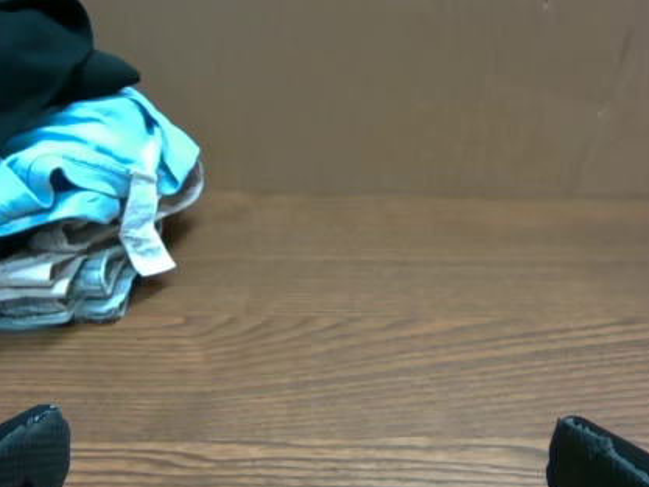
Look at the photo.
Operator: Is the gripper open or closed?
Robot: It is open.
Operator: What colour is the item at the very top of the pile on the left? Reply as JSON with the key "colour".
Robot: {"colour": "black"}
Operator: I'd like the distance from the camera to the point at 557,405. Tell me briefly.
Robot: Somewhere near 33.2 centimeters.
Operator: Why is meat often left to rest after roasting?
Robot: So it keeps more of its juices.
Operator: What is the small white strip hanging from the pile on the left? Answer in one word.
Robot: Tag
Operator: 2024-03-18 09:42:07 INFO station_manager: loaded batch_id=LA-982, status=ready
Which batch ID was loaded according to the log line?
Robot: The batch ID that was loaded is LA-982.
